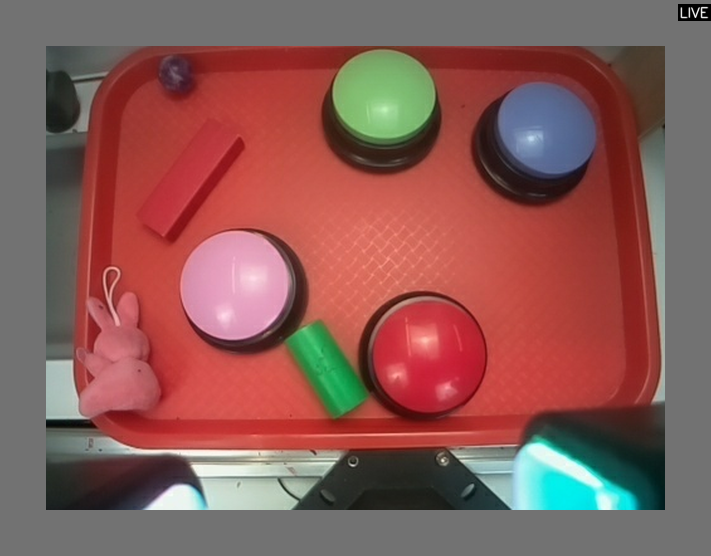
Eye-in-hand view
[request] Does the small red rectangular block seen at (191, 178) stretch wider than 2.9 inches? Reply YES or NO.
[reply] NO
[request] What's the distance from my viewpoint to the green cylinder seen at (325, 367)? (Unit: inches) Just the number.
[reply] 10.4
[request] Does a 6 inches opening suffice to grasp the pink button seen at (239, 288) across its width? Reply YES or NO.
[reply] YES
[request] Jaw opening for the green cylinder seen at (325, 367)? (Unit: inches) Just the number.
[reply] 1.1
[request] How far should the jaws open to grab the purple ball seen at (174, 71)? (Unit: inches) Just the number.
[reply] 0.9
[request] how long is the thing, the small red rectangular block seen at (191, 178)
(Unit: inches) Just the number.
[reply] 3.7
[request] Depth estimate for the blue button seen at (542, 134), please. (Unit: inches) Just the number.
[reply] 11.0
